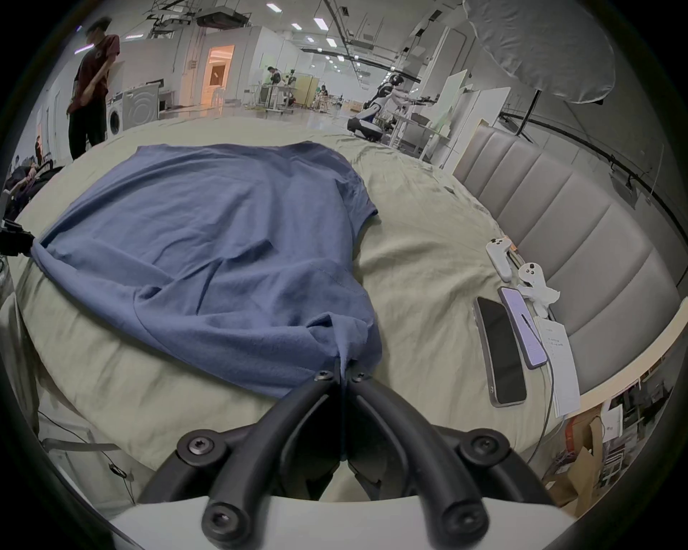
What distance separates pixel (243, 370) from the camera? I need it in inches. Approximately 4.7 in.
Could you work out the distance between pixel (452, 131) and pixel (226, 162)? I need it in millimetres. approx 3889 mm
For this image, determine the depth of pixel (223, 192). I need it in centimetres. Roughly 27.0 cm from the viewpoint.
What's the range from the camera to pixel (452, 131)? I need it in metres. 2.654 m or so.
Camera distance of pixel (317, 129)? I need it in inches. Estimated at 30.4 in.
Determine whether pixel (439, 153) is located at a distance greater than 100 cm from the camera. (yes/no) Yes.
